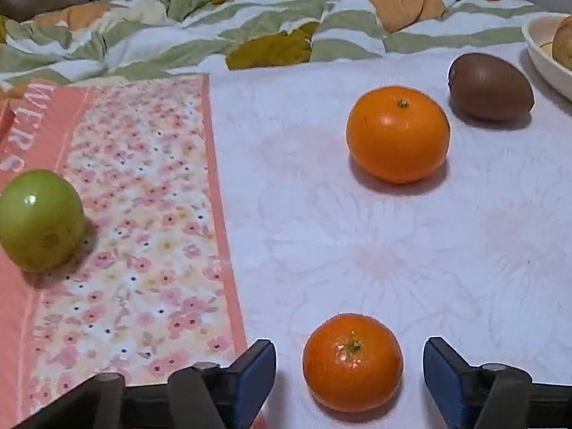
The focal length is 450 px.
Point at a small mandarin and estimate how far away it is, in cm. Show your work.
Pixel: (352, 364)
Edges: (302, 364), (403, 364)
Size in pixels = 403 - 302 = 101 px
Physical size ≈ 3.6 cm
Distance = focal length × physical size / size in pixels = 450 × 3.6 / 101 = 16.0 cm
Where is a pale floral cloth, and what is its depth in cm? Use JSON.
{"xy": [469, 250], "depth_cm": 22.2}
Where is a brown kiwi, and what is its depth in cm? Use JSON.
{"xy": [491, 88], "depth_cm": 27.4}
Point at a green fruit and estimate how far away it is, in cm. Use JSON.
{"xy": [42, 221], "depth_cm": 18.2}
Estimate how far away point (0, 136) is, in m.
0.258
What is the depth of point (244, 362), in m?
0.127
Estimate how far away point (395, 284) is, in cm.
20.7
